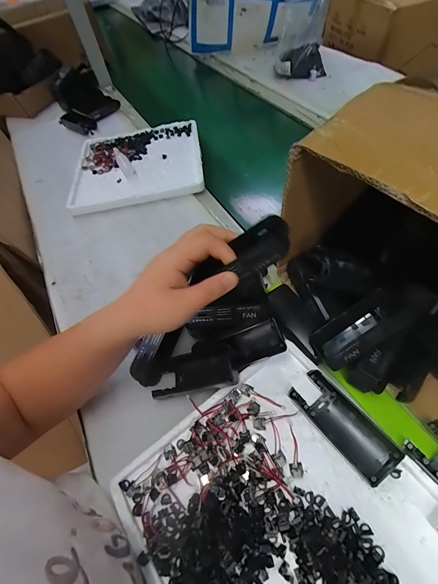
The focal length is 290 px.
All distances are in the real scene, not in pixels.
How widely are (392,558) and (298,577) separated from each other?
0.081m

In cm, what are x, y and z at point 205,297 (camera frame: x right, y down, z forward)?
(-1.2, 0.5, 26.0)

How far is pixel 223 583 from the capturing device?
0.253 metres

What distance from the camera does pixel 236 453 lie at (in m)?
0.304

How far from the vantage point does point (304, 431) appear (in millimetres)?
312

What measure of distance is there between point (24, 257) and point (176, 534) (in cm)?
48.6

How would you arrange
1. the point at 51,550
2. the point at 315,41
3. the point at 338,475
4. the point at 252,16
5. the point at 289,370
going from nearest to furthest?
the point at 51,550
the point at 338,475
the point at 289,370
the point at 315,41
the point at 252,16

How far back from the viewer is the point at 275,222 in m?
0.268

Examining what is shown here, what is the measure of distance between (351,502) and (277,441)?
0.081 meters

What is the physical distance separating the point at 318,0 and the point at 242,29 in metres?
0.269

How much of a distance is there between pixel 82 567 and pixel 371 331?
0.990ft

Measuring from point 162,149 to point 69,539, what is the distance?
0.666 metres

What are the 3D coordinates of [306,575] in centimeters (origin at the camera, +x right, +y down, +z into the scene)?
(7.3, 23.7, 24.6)

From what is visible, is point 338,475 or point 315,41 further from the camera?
point 315,41

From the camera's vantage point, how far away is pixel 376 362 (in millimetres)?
300

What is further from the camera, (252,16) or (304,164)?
(252,16)

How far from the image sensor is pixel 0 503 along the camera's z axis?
193mm

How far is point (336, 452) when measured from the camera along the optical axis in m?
0.297

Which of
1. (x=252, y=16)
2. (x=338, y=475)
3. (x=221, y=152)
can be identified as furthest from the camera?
(x=221, y=152)

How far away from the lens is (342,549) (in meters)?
0.252

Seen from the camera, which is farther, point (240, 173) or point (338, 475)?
point (240, 173)

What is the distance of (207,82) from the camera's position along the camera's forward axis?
104.5 centimetres

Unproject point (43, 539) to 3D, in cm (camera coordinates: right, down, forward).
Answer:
(-11.3, 15.9, 18.9)
